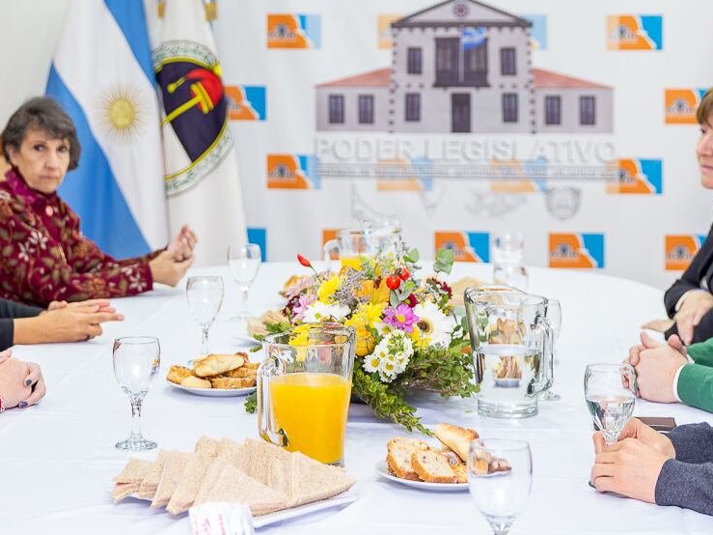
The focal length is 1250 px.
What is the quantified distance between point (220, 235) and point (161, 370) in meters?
2.74

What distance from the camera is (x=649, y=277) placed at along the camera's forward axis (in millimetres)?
4897

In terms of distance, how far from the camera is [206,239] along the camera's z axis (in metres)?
4.97

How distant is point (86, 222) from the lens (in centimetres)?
490

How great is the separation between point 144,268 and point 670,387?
1.44m

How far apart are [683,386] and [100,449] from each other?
929 millimetres

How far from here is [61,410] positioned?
1.96m

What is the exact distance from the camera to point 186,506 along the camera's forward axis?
4.82 ft

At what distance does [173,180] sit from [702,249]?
8.30ft

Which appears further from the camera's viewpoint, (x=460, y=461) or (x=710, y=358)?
(x=710, y=358)

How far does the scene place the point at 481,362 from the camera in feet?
6.37

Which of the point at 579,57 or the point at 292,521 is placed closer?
the point at 292,521

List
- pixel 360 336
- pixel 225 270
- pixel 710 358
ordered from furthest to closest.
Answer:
pixel 225 270, pixel 710 358, pixel 360 336

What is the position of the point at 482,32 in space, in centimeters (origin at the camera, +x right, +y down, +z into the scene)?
(49, -92, 483)

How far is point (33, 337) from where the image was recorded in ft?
8.06

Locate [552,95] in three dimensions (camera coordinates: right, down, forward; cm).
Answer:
(76, -67, 483)

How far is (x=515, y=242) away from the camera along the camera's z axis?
2967 mm

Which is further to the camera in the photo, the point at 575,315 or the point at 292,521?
the point at 575,315

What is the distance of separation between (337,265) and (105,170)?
2528 mm

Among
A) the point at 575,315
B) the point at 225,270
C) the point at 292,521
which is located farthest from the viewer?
the point at 225,270

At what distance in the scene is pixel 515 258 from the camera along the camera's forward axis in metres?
2.93

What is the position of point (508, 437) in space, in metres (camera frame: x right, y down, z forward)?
(0.22, 0.25, 1.83)

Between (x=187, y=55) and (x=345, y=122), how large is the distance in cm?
67
